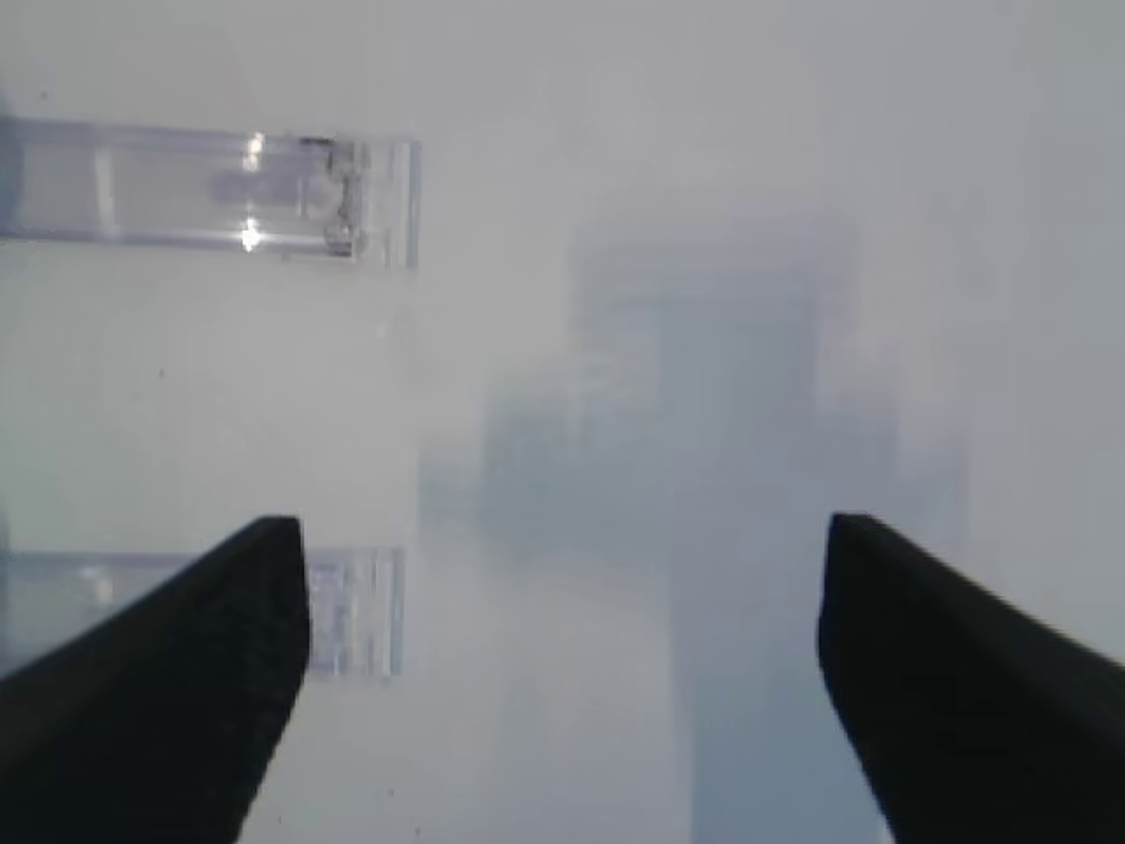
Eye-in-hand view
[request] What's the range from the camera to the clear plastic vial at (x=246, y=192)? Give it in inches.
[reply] 9.8 in
